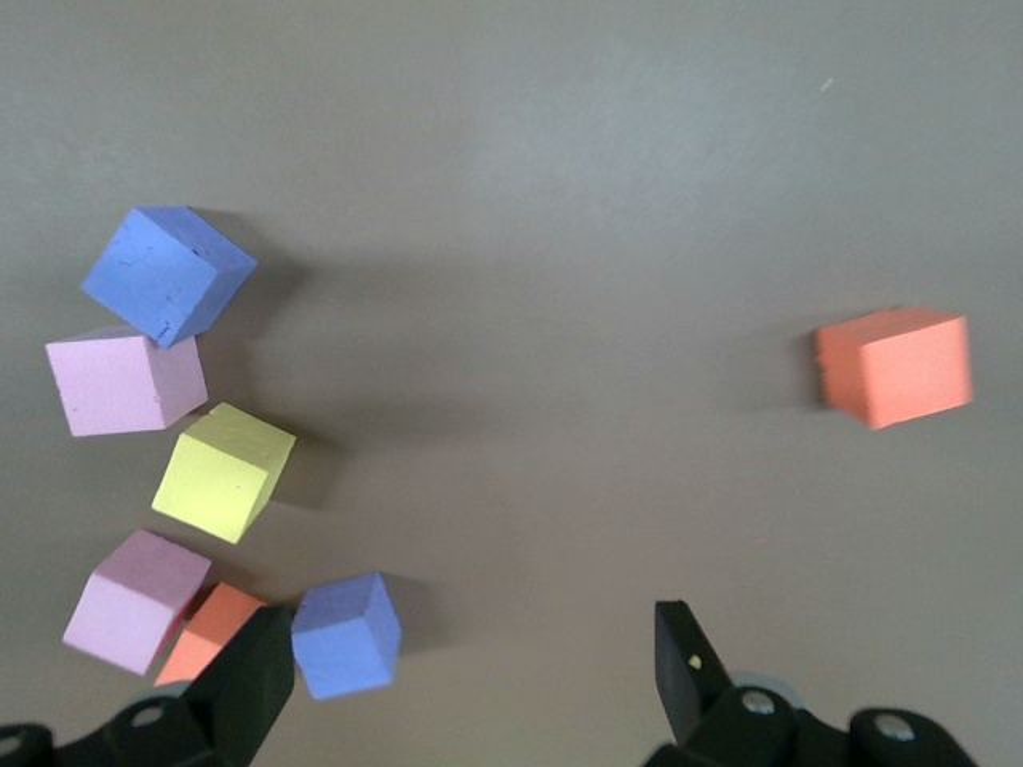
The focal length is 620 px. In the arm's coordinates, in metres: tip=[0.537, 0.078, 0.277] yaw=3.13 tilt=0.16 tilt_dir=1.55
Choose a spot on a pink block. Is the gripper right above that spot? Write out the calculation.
Pink block: pixel (122, 384)
Going straight down, the gripper lands at: (495, 360)
Offset right in the picture ~ -0.229 m
Offset up in the picture ~ 0.003 m
Picture right, in the arm's axes = (cos(yaw), sin(yaw)) = (cos(3.13), sin(3.13)) = (-1.000, 0.012)
Picture up, in the arm's axes = (-sin(yaw), cos(yaw)) = (-0.012, -1.000)
Move = offset right * picture right + offset up * picture up = -0.229 * (-1.000, 0.012) + 0.003 * (-0.012, -1.000) = (0.229, -0.006) m
New position = tip + move = (0.537, 0.078) + (0.229, -0.006) = (0.766, 0.072) m
Length of the move = sqrt(0.229**2 + (-0.006)**2) = 0.229 m
Lined up (within 0.02 m)? 0.229 >= 0.02, so no
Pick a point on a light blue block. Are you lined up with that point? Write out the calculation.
Light blue block: pixel (168, 272)
Going straight down, the gripper lands at: (495, 360)
Offset right in the picture ~ -0.190 m
Offset up in the picture ~ 0.071 m
Picture right, in the arm's axes = (cos(yaw), sin(yaw)) = (cos(3.13), sin(3.13)) = (-1.000, 0.012)
Picture up, in the arm's axes = (-sin(yaw), cos(yaw)) = (-0.012, -1.000)
Move = offset right * picture right + offset up * picture up = -0.190 * (-1.000, 0.012) + 0.071 * (-0.012, -1.000) = (0.189, -0.073) m
New position = tip + move = (0.537, 0.078) + (0.189, -0.073) = (0.726, 0.005) m
Length of the move = sqrt(0.189**2 + (-0.073)**2) = 0.203 m
Lined up (within 0.02 m)? 0.203 >= 0.02, so no
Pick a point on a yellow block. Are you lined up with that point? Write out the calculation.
Yellow block: pixel (229, 459)
Going straight down, the gripper lands at: (495, 360)
Offset right in the picture ~ -0.168 m
Offset up in the picture ~ -0.046 m
Picture right, in the arm's axes = (cos(yaw), sin(yaw)) = (cos(3.13), sin(3.13)) = (-1.000, 0.012)
Picture up, in the arm's axes = (-sin(yaw), cos(yaw)) = (-0.012, -1.000)
Move = offset right * picture right + offset up * picture up = -0.168 * (-1.000, 0.012) + (-0.046) * (-0.012, -1.000) = (0.169, 0.044) m
New position = tip + move = (0.537, 0.078) + (0.169, 0.044) = (0.706, 0.122) m
Length of the move = sqrt(0.169**2 + 0.044**2) = 0.175 m
Lined up (within 0.02 m)? 0.175 >= 0.02, so no
